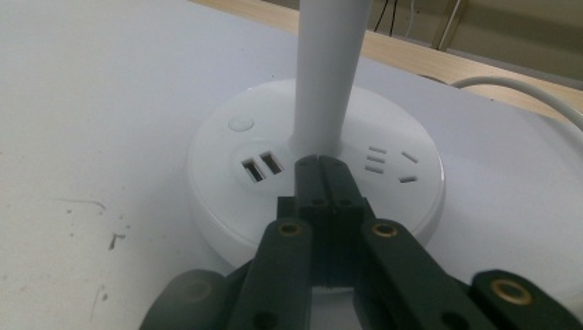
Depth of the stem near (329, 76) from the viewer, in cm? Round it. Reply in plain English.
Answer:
The camera sees the stem near (329, 76) at a depth of 10 centimeters.
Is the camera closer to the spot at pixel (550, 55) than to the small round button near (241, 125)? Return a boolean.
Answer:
false
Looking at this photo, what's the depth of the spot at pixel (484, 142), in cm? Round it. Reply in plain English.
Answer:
Measured from the camera, the spot at pixel (484, 142) is 19 centimeters away.
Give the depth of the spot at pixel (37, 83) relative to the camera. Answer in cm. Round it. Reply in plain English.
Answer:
The depth of the spot at pixel (37, 83) is 21 centimeters.
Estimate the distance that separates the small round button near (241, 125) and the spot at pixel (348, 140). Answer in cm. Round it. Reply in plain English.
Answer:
The 3D distance between the small round button near (241, 125) and the spot at pixel (348, 140) comes to 5 centimeters.
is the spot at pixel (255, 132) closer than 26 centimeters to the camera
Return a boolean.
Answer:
true
